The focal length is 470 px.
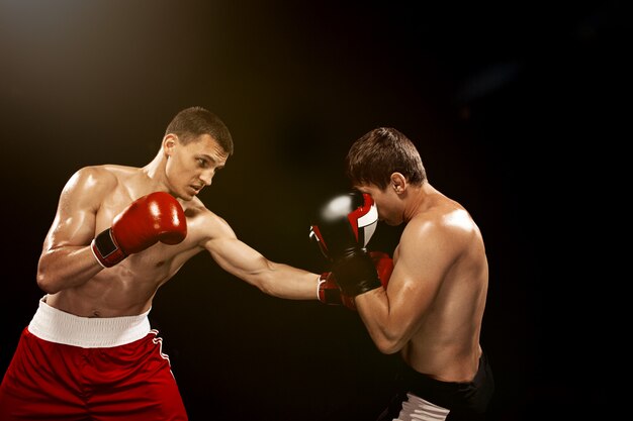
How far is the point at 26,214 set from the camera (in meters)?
2.45

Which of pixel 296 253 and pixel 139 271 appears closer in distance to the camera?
pixel 139 271

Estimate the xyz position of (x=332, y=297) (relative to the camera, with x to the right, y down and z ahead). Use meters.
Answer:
(0.07, 0.40, 2.15)

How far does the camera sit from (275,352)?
2.69m

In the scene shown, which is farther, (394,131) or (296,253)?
(296,253)

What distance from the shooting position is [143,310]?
7.06 ft

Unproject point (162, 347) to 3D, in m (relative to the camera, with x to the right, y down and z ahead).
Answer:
(-0.83, 0.74, 2.53)

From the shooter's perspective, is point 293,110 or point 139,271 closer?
point 139,271

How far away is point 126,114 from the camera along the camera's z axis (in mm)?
2518

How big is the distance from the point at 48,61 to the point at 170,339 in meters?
1.61

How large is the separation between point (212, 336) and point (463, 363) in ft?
4.69

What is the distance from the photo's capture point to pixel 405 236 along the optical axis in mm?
1709

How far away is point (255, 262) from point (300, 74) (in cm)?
111

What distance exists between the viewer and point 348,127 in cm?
273

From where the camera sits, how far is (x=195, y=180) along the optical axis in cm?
226

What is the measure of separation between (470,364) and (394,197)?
71cm

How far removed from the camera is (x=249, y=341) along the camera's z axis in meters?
2.67

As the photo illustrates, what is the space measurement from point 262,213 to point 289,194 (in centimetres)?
19

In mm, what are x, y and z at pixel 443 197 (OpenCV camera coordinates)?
(498, -52, 1849)

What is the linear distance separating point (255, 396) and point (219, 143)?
1.43 metres

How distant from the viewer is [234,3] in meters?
2.63
